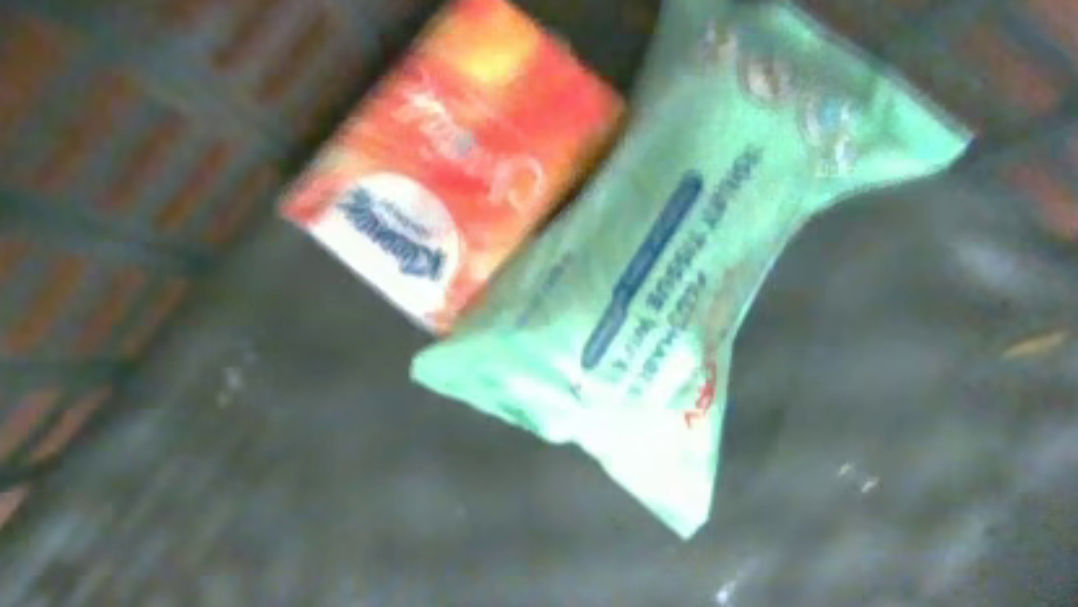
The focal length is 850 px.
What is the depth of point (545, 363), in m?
0.21
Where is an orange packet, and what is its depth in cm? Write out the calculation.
Position in the image: (436, 181)
Edges: (359, 271), (554, 40)
Apparent span = sqrt((554 - 359)**2 + (271 - 40)**2) = 302 px
Real span ~ 7.6 cm
Depth = focal length * real span / apparent span = 850 * 7.6 / 302 = 21.4 cm
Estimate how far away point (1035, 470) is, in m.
0.23
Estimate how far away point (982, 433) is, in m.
0.23
